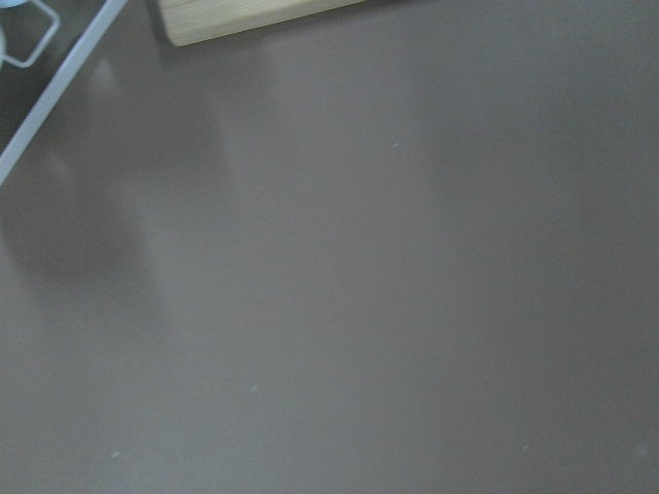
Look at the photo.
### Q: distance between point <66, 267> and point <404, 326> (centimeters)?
24.6 centimeters

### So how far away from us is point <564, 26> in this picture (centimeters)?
33.8 centimeters

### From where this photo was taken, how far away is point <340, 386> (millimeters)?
336 millimeters

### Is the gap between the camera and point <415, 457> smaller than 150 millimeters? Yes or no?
No

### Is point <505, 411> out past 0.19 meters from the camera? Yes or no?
Yes

